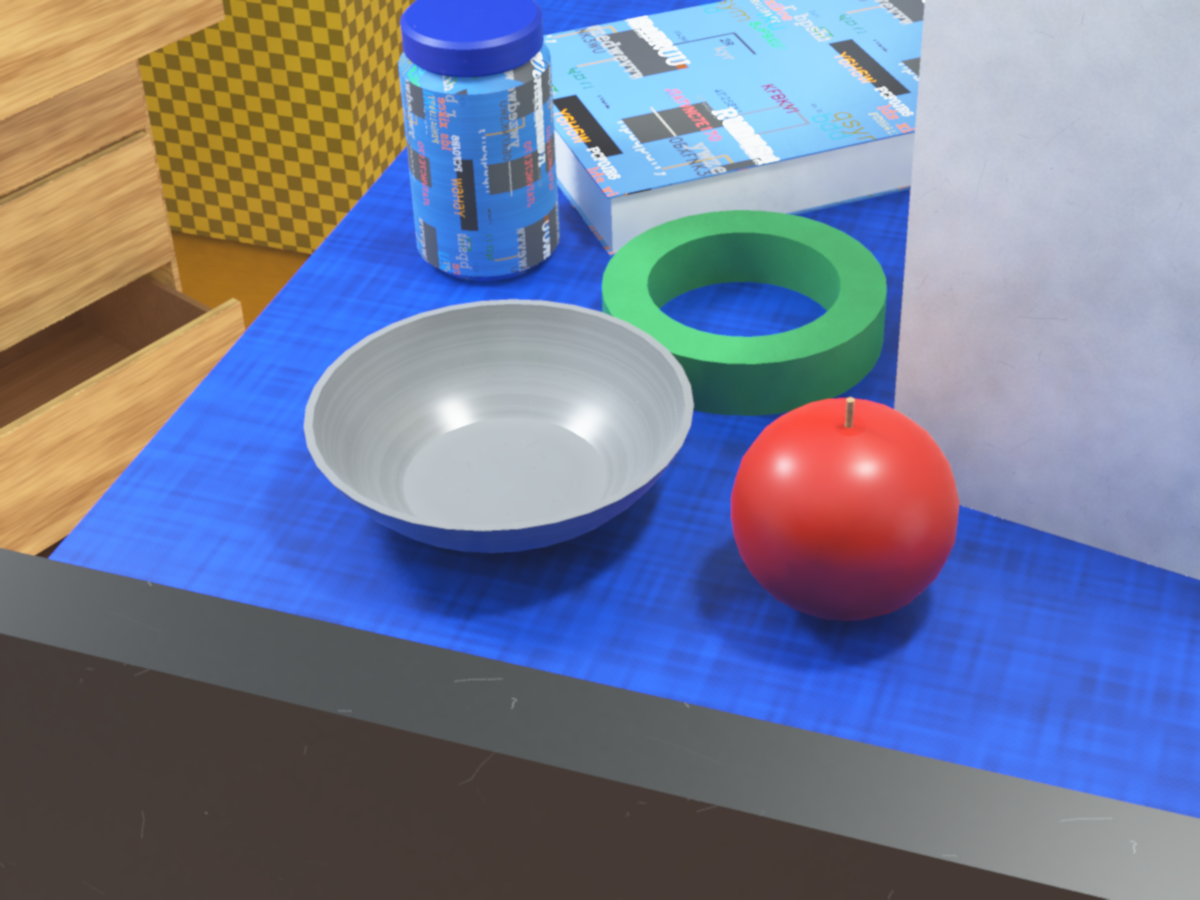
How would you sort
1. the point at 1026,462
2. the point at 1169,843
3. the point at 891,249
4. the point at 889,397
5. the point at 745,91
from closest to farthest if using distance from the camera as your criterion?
the point at 1169,843 < the point at 1026,462 < the point at 889,397 < the point at 891,249 < the point at 745,91

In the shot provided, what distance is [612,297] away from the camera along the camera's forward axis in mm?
765

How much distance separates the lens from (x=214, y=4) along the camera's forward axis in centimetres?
187.6

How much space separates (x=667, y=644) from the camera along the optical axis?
2.109 ft

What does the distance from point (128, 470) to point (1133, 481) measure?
360 millimetres

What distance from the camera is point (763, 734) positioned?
0.32 m

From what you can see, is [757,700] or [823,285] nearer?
[757,700]

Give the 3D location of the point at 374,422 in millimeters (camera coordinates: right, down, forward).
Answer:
(-83, -10, 719)

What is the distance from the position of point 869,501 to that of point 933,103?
0.13 meters

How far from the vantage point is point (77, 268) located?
2.08 meters

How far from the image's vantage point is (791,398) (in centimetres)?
73.9

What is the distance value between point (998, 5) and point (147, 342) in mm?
1835

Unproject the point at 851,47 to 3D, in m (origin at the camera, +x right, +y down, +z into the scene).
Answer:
(0.118, -0.189, 0.920)

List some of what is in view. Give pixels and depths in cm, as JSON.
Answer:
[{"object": "book", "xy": [735, 110], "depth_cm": 87.4}]

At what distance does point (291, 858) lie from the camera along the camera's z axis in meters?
0.35

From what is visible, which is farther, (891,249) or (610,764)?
(891,249)

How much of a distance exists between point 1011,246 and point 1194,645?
0.467ft

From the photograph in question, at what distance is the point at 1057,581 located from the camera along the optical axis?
0.66 meters
